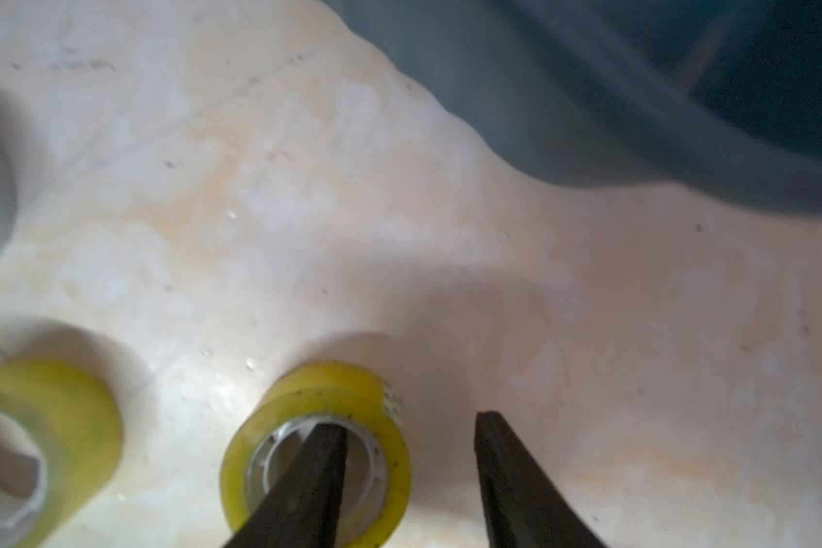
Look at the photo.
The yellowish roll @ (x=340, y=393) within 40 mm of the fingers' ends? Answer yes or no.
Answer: yes
